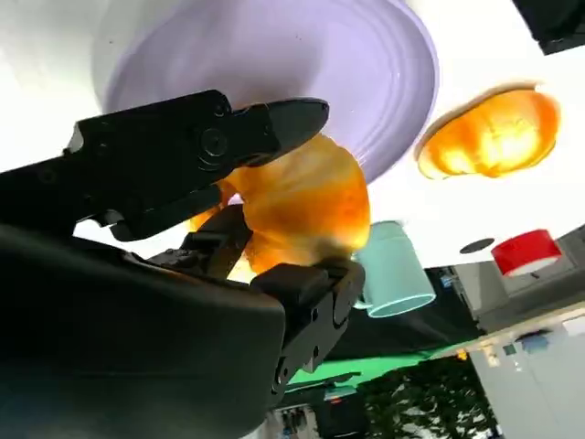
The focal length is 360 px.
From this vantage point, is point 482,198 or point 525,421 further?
point 525,421

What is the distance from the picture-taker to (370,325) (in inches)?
34.18

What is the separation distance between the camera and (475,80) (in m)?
0.248

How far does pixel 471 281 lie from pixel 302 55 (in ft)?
7.124

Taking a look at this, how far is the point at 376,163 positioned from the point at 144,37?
0.584 feet

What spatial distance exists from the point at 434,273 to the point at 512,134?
0.812 m

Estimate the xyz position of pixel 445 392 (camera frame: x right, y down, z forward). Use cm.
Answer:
(157.3, 175.5, 366.5)

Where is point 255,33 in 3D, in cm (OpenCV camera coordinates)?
(-1.9, -9.5, 17.7)

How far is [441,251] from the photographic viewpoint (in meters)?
0.568

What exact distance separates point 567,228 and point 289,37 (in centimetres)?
64.1

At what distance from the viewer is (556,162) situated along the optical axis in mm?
386

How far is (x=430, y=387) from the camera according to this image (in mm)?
3656

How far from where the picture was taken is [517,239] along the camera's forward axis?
0.585m

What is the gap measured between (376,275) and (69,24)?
0.340 meters

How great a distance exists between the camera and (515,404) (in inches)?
79.55

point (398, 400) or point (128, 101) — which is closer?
point (128, 101)

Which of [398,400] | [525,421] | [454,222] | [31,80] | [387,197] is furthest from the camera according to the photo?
[398,400]

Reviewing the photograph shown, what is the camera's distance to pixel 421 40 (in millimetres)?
179

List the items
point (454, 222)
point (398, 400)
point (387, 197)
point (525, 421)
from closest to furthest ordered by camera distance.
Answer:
point (387, 197) < point (454, 222) < point (525, 421) < point (398, 400)

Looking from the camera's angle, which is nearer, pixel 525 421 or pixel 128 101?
pixel 128 101

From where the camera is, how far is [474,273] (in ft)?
6.728

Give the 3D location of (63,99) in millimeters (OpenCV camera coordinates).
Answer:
(-124, -67, 192)

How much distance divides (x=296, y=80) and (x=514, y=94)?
0.167 m
